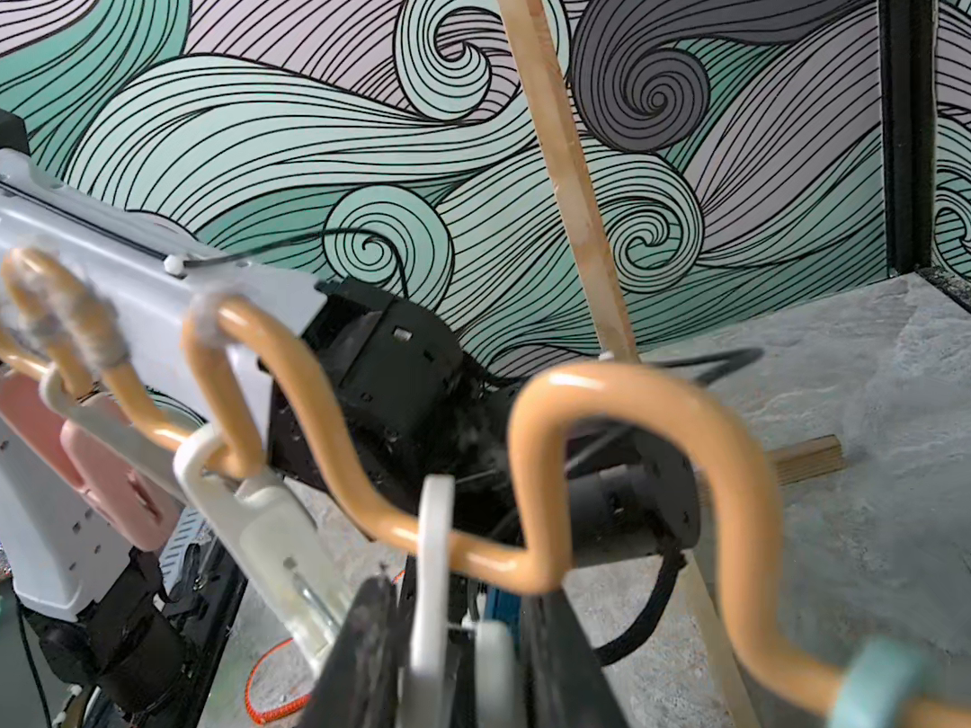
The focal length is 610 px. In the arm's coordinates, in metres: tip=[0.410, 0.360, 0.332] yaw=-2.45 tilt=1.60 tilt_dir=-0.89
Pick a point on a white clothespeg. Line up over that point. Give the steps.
White clothespeg: pixel (425, 674)
Going straight down, the gripper lands at: (452, 652)
Gap right in the image ≈ 0.000 m
Gap up in the image ≈ -0.010 m
Image right, in the arm's axes = (cos(yaw), sin(yaw)) = (cos(-2.45), sin(-2.45)) = (-0.770, -0.638)
Image up, in the arm's axes = (-sin(yaw), cos(yaw)) = (0.638, -0.770)
Move = gap right × image right + gap up × image up = 0.000 × (-0.770, -0.638) + (-0.010) × (0.638, -0.770) = (-0.006, 0.008) m
New position = tip + move = (0.410, 0.360) + (-0.006, 0.008) = (0.404, 0.368) m
Length of the move = √((-0.006)² + 0.008²) = 0.010 m
Lined up before moving (within 0.02 m)? 0.010 < 0.02, so yes
